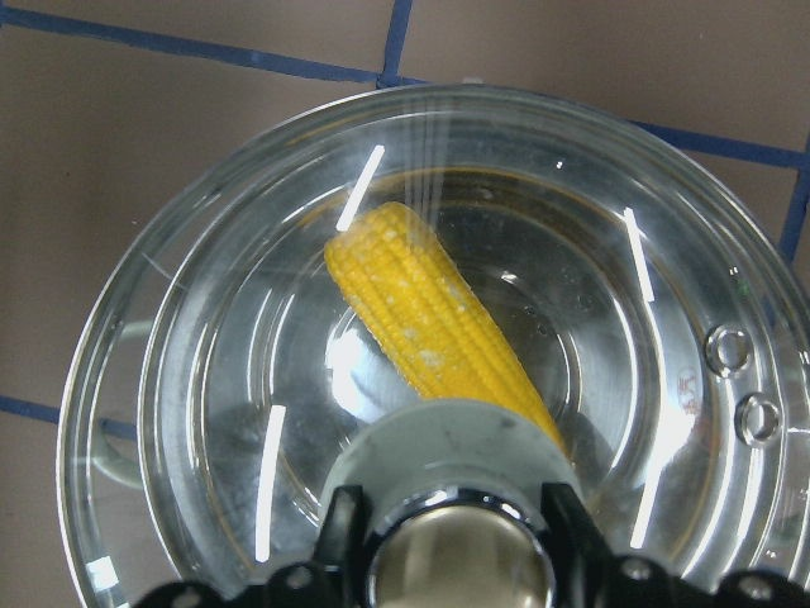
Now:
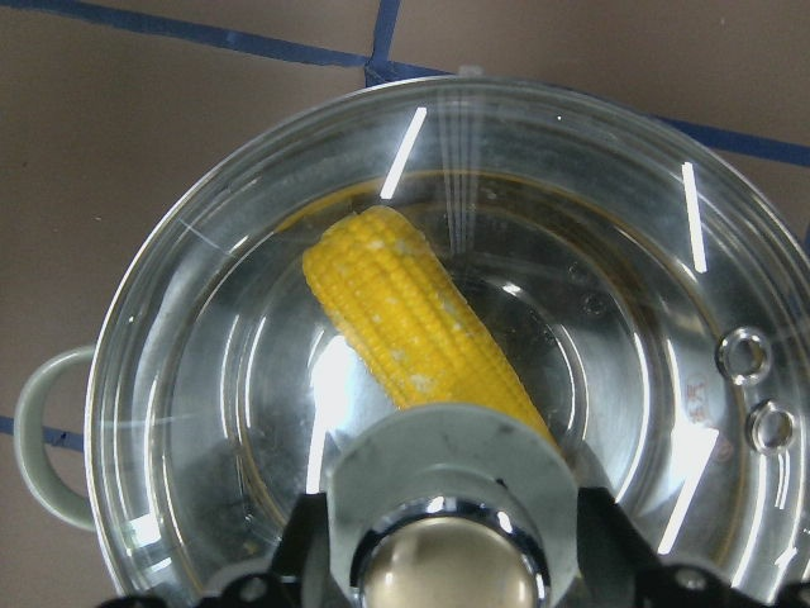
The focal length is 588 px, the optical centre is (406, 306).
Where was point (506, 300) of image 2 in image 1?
[506, 289]
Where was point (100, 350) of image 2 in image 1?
[153, 324]
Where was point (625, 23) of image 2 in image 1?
[611, 40]
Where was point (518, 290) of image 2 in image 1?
[516, 280]
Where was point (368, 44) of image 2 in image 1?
[379, 62]
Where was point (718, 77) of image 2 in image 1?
[696, 87]
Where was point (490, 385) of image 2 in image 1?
[491, 360]
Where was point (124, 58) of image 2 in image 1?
[160, 77]
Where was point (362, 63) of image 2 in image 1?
[374, 79]
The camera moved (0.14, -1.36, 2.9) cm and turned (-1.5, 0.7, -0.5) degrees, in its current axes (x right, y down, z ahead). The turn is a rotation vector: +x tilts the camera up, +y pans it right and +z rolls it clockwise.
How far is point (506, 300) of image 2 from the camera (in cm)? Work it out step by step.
Match in image 1: (506, 289)
Lens distortion: small
Corrected for the turn = (506, 289) rotated by (1.5, -0.7, 0.5) degrees = (499, 274)
Shift in y = 274 - 300 = -26 px
Pixels from centre = 274 - 306 = -32 px
Depth = (focal length * move down - pixels from centre * move ahead) / shift = (588 * (-1.36) - (-32) * 2.9) / (-26) = (-799.68 - (-92.8)) / (-26) = -706.88 / (-26) = 27.2 cm
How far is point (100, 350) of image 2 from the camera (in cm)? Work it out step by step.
Match in image 1: (153, 324)
Lens distortion: small
Corrected for the turn = (153, 324) rotated by (1.5, -0.7, 0.5) degrees = (144, 306)
Shift in x = 144 - 100 = 44 px
Pixels from centre = 144 - 406 = -262 px
Depth = (focal length * move right - pixels from centre * move ahead) / shift = (588 * 0.14 - (-262) * 2.9) / 44 = (82.32 - (-759.8)) / 44 = 842.12 / 44 = 19.1 cm
